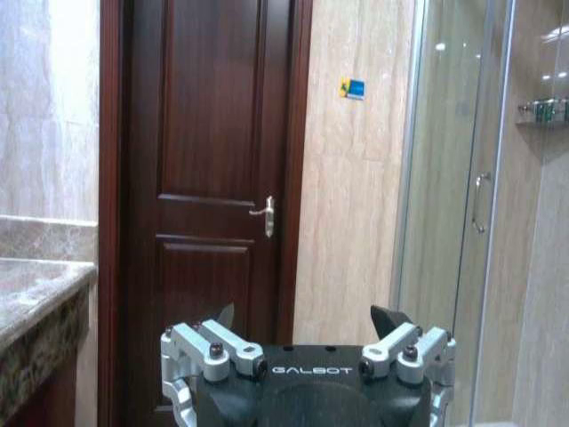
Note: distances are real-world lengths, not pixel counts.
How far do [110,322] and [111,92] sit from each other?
685mm

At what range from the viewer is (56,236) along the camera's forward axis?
108.7cm

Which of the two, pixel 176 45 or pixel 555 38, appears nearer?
pixel 176 45

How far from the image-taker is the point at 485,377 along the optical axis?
1537 millimetres

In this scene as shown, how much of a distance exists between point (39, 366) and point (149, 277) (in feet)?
1.534

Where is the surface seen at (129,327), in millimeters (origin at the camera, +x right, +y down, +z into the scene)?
(-713, 375, 1264)

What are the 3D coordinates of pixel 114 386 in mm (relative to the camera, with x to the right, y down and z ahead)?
(-732, 536, 1183)

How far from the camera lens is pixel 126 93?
3.856 feet

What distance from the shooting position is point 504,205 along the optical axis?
1554 mm

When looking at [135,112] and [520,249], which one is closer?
[135,112]

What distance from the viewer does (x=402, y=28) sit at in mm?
1384

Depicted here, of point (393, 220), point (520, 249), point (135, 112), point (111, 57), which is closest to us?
point (111, 57)

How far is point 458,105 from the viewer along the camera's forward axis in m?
1.145

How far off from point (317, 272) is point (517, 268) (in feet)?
3.896

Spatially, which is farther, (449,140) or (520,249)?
(520,249)

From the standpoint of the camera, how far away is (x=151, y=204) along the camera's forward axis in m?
1.262

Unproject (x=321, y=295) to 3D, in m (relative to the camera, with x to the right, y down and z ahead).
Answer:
(0.151, 0.284, 1.357)

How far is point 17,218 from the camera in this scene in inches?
41.57

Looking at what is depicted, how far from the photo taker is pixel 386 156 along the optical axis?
4.592 feet

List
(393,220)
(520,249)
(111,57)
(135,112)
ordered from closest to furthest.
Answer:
1. (111,57)
2. (135,112)
3. (393,220)
4. (520,249)

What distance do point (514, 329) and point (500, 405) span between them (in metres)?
0.335

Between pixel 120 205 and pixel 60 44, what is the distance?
0.490 metres

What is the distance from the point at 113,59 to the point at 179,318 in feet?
2.800
